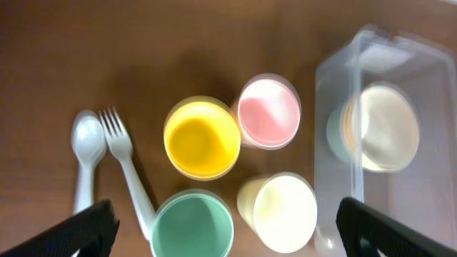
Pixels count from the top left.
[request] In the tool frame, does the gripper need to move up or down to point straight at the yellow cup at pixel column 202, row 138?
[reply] down
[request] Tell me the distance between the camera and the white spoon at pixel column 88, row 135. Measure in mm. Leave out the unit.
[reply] 263
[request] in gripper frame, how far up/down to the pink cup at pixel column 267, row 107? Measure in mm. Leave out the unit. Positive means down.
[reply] 32
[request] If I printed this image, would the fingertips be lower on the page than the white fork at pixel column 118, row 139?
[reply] yes
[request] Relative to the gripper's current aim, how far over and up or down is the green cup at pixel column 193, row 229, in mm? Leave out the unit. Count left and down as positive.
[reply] [43, 158]
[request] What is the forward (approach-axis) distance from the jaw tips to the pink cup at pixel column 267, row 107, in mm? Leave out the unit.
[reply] 205
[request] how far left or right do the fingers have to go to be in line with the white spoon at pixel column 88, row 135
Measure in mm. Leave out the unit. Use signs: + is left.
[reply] 161
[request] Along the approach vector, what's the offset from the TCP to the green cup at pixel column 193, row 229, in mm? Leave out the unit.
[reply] 125
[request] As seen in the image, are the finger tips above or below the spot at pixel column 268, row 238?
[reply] above
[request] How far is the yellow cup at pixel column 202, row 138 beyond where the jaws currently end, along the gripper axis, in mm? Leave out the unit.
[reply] 197
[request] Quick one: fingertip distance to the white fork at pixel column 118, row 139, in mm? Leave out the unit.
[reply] 223
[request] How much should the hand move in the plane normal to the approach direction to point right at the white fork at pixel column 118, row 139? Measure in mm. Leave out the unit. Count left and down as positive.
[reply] [132, 59]
